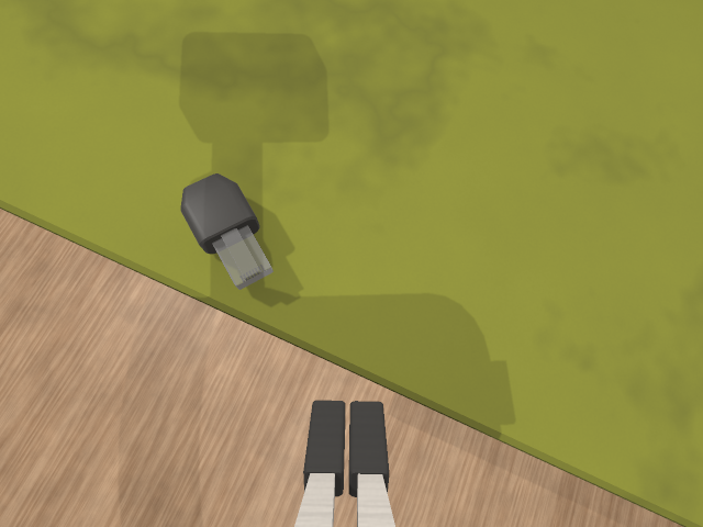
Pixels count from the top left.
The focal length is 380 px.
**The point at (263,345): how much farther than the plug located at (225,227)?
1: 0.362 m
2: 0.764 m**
2

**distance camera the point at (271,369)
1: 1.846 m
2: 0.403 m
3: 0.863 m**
3

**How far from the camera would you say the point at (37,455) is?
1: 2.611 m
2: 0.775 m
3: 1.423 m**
2

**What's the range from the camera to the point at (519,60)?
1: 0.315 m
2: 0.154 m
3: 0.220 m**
2

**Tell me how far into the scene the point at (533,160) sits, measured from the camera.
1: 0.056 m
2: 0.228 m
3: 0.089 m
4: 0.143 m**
4

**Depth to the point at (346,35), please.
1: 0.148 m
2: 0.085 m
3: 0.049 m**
1

